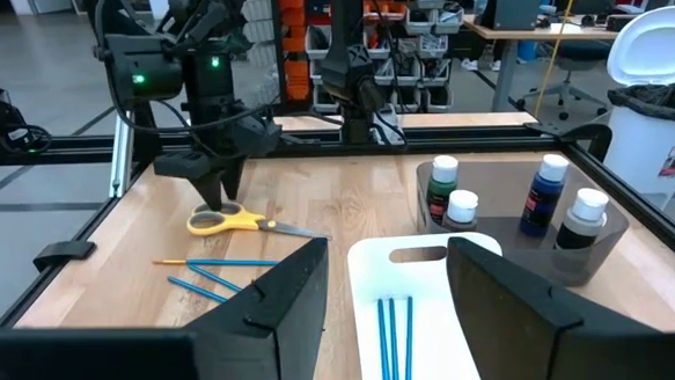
- line length pixel x=616, y=17 to pixel x=423, y=328 (millimeters): 2533
- pixel x=137, y=185 distance to camera (millimeters): 587
- pixel x=536, y=229 distance from lens (millimeters): 454
- sensor-to-pixel x=423, y=328 distance (millimeters): 353
